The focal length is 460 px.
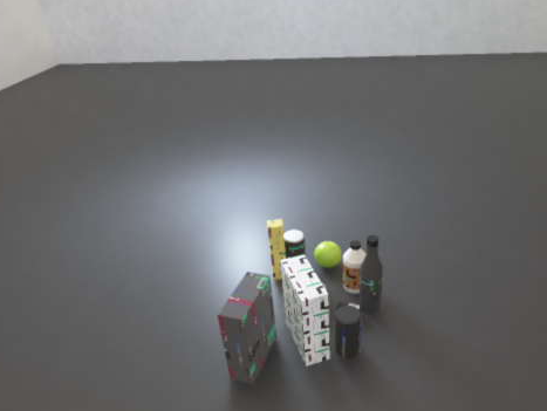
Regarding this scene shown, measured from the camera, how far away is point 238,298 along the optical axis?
1040 millimetres

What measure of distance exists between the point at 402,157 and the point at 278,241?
3.335 ft

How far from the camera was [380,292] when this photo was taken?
1.222 meters

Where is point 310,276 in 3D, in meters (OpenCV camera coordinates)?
(0.089, 0.169, 1.075)

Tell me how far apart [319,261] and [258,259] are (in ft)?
0.706

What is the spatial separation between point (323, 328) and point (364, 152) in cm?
128.6

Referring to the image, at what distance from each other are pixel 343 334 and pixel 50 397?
71.1 centimetres

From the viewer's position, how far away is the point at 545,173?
6.118 ft

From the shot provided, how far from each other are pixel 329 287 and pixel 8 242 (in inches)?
47.00

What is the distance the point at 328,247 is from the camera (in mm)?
1408

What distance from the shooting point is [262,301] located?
1.077 m

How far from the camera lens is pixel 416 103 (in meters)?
2.751

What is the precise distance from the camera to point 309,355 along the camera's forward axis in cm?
109.5

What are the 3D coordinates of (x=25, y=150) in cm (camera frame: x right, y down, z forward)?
(-130.5, -28.6, 253.9)

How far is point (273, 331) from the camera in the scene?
1.174 m

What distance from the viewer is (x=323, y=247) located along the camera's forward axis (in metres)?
1.411

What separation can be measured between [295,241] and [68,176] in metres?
1.335

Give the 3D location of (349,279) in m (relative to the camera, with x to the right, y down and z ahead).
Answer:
(0.221, 0.213, 1.307)
